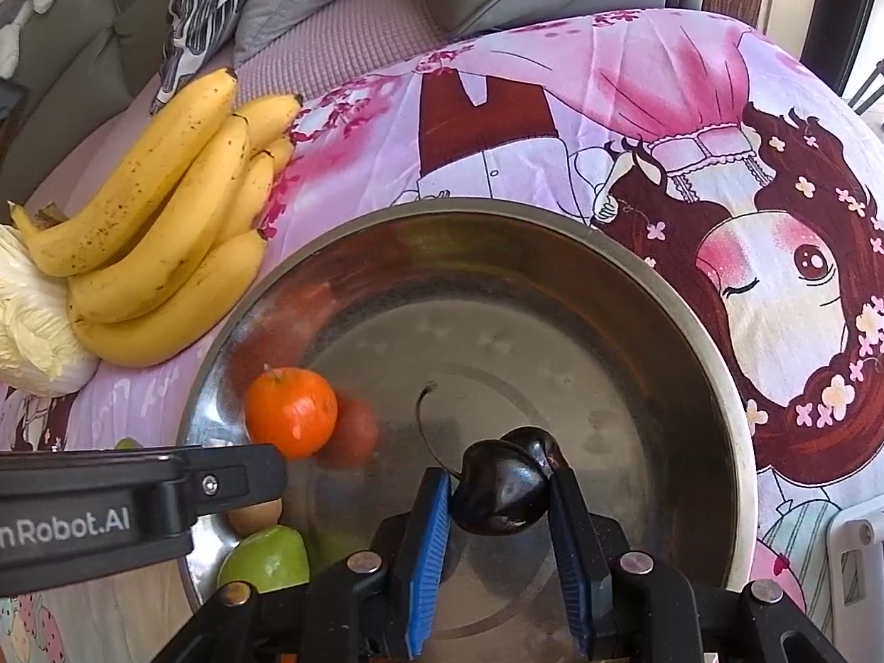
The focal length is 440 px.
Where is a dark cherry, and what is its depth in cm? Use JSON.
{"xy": [504, 487], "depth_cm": 11.3}
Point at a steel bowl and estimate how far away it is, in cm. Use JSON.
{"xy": [515, 308], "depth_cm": 18.3}
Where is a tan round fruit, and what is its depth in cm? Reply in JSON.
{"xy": [246, 520], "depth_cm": 16.1}
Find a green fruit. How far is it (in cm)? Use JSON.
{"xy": [271, 558], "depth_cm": 14.4}
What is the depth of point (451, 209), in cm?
16.8
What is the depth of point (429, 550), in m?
0.089
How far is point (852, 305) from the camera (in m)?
0.148
